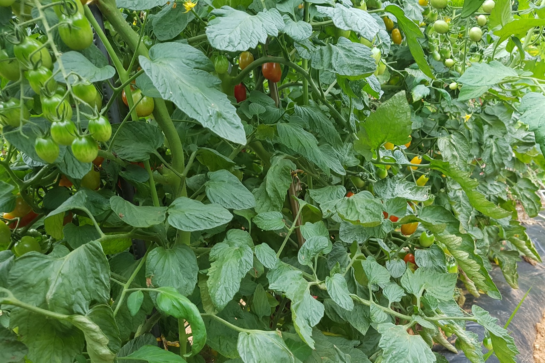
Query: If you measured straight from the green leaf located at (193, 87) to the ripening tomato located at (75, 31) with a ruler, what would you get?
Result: 105 millimeters
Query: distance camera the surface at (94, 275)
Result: 397 millimeters
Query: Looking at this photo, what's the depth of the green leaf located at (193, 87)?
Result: 400 millimeters
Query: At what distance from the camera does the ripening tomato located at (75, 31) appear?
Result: 381 millimeters
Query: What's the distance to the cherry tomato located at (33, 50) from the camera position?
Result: 372 millimeters
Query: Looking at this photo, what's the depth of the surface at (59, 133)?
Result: 366 millimeters
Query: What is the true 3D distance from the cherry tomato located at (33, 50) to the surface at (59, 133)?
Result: 72 millimeters
